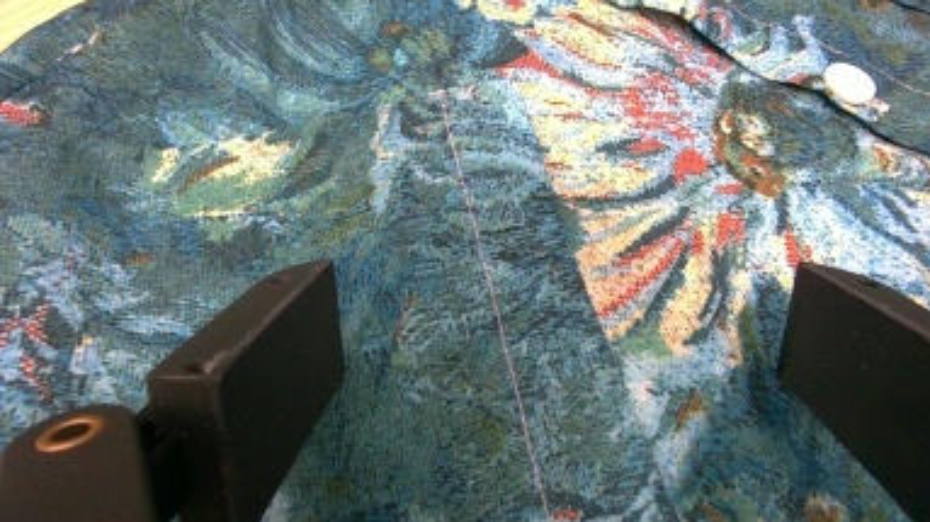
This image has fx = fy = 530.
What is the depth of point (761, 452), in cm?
11.5
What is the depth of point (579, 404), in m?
0.12
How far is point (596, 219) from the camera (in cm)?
14.3
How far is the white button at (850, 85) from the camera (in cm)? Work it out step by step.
True span ~ 1.8 cm
Edges: (830, 65), (868, 103)
Span in pixels = sqrt((868 - 830)**2 + (103 - 65)**2) = 54 px
Distance = focal length * true span / span in pixels = 530 * 1.8 / 54 = 17.7 cm
